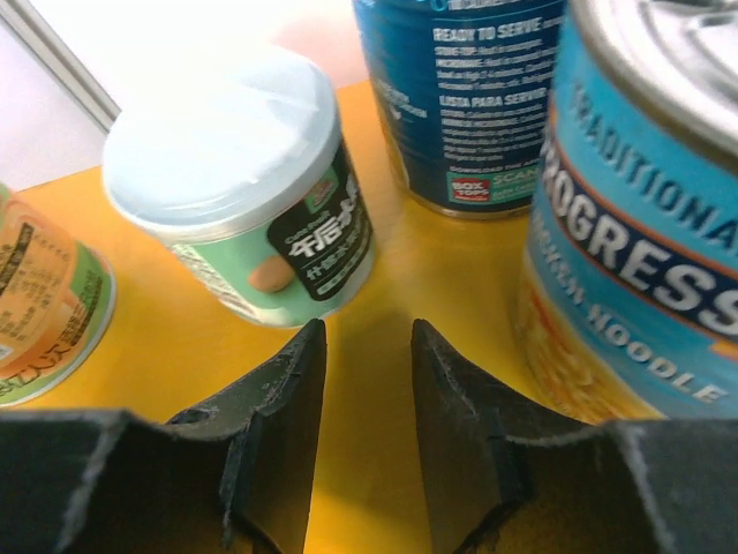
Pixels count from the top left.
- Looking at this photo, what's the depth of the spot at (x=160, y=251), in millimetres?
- 197 mm.
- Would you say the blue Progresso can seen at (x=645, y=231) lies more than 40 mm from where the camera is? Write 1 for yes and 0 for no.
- 1
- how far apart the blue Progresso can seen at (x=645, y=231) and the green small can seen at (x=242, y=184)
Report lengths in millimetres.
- 85 mm.
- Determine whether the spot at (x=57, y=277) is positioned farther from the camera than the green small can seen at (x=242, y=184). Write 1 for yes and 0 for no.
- 1
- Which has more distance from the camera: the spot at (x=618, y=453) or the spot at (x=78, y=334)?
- The spot at (x=78, y=334).
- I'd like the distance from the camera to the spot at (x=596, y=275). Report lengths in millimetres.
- 73 mm.
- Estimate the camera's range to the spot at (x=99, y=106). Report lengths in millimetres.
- 609 mm.
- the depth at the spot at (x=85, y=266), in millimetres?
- 177 mm.
